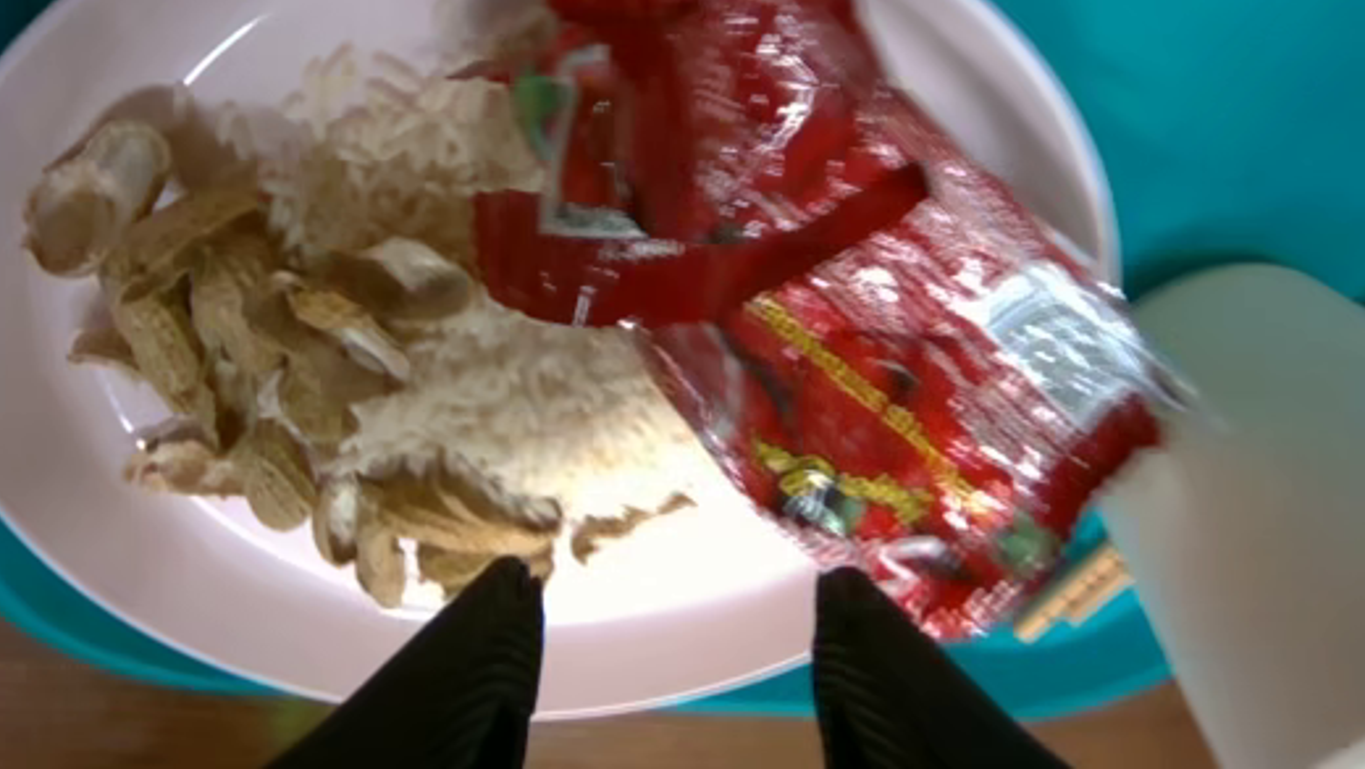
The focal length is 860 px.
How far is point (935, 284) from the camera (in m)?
0.114
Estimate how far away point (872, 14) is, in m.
0.113
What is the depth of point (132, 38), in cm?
10.3
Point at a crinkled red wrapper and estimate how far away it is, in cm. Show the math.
Pixel: (901, 363)
Edges: (666, 389), (904, 96)
Apparent size = √((904 - 666)² + (389 - 96)²) = 377 px
True size ≈ 5.0 cm
Distance = focal length × true size / apparent size = 860 × 5.0 / 377 = 11.4 cm
